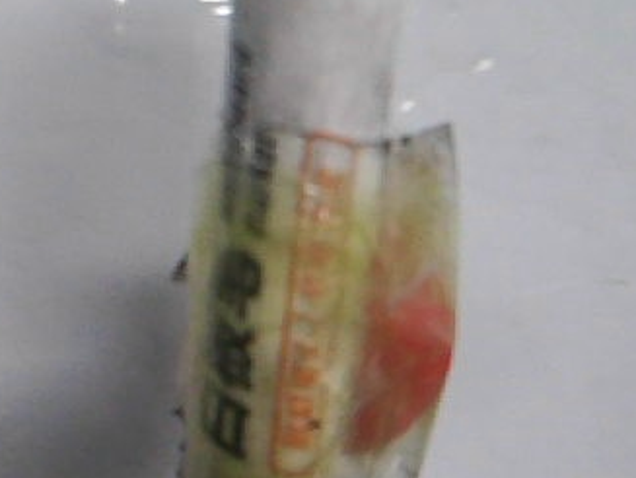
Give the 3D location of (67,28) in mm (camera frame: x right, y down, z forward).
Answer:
(-36, -30, 135)

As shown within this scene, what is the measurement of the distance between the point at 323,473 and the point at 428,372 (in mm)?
17

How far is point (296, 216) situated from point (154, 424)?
8.7cm

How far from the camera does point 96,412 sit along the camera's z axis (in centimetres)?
15.4

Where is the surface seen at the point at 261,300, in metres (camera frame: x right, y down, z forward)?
(-0.005, 0.005, 0.084)

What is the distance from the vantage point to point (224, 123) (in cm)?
8.5

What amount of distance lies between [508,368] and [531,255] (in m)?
0.021

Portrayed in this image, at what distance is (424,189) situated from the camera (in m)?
0.099

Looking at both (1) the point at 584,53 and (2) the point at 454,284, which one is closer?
(2) the point at 454,284

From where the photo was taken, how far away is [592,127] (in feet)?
0.539

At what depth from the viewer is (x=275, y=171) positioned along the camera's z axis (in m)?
0.081

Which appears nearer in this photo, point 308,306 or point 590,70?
point 308,306

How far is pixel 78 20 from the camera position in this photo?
13.6 centimetres

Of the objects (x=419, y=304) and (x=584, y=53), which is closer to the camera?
(x=419, y=304)

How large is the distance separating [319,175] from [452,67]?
7.9cm

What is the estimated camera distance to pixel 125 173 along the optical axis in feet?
0.472

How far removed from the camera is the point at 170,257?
0.150m

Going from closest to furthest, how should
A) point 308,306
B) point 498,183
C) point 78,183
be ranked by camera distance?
1. point 308,306
2. point 78,183
3. point 498,183

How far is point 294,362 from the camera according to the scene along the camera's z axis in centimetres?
8.5

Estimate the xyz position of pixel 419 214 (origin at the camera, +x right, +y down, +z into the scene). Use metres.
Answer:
(0.010, -0.002, 0.097)

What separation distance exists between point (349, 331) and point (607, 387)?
0.356 ft

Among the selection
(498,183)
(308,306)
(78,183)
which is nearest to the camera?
(308,306)

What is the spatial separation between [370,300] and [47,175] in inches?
2.71
